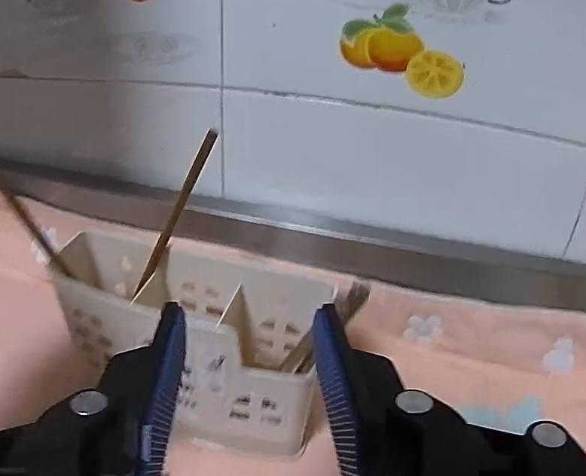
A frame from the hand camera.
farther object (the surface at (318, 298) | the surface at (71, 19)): The surface at (71, 19).
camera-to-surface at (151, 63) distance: 38.3 cm.
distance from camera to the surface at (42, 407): 34.2 cm.
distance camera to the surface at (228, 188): 43.3 cm.
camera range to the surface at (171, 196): 43.7 cm.
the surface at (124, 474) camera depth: 6.6 cm.
